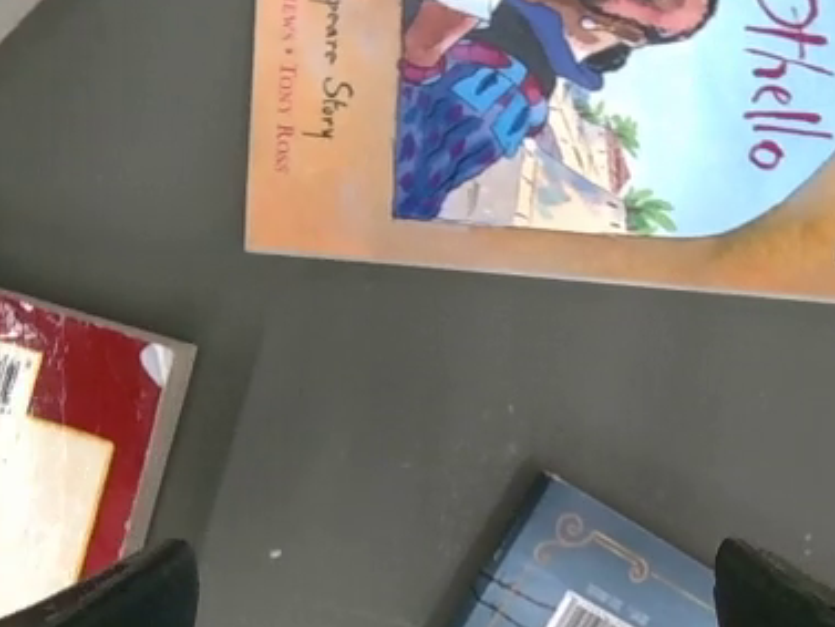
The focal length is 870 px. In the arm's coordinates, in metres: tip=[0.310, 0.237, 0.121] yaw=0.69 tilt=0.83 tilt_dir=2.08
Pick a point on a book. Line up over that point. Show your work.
Book: at (656, 94)
Where the gripper would land: (386, 487)
Error right in the picture: about 0.076 m
Error up in the picture: about 0.115 m
Picture right, in the arm's axes = (cos(yaw), sin(yaw)) = (cos(0.69), sin(0.69)) = (0.771, 0.637)
Picture up, in the arm's axes = (-sin(yaw), cos(yaw)) = (-0.637, 0.771)
Move = error right * picture right + error up * picture up = 0.076 * (0.771, 0.637) + 0.115 * (-0.637, 0.771) = (-0.015, 0.137) m
Goal = tip + move = (0.310, 0.237) + (-0.015, 0.137) = (0.295, 0.374) m
Distance to move = sqrt((-0.015)^2 + 0.137^2) = 0.138 m
Lined up already (within 0.02 m)? 0.138 >= 0.02, so no
